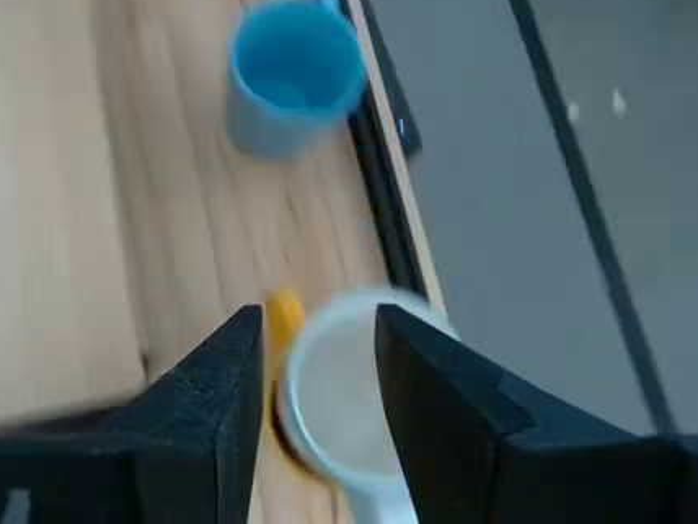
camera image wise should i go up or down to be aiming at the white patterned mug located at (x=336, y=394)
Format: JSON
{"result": "down"}
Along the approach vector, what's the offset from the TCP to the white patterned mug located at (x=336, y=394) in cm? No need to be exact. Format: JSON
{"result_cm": 9}
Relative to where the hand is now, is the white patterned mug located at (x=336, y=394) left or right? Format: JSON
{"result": "right"}
